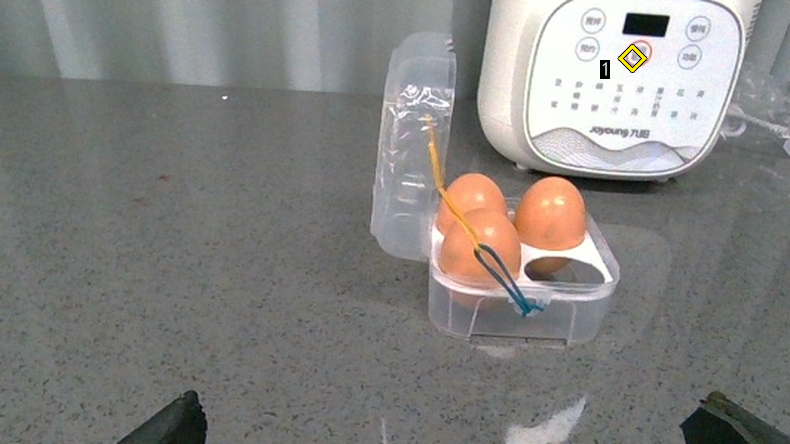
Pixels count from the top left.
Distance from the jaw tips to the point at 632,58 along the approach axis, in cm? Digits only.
37.9
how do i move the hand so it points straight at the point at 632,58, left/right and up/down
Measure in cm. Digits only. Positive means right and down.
(+16.6, +0.0)
